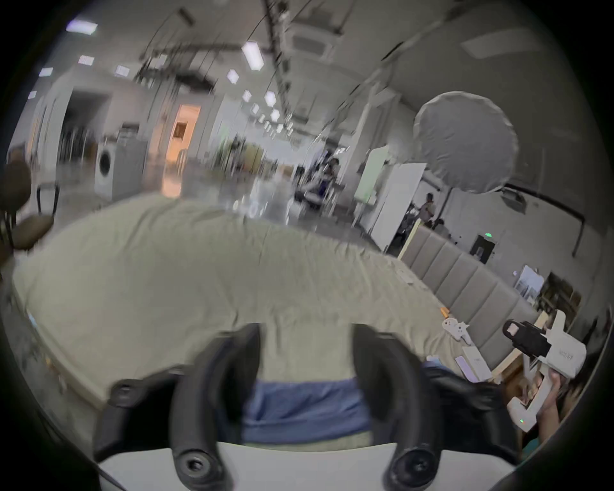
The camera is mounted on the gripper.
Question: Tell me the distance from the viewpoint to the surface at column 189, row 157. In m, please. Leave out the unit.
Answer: 5.36

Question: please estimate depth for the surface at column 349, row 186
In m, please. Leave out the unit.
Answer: 5.87

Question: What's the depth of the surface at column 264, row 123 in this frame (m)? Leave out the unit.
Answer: 6.48

